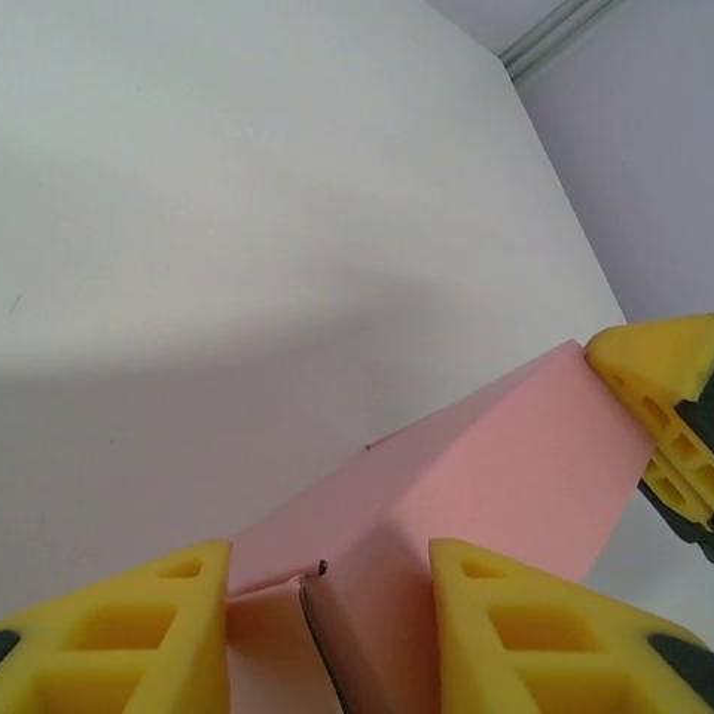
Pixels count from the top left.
* **distance from fingertips to the box at 515,461:** 5.5 cm
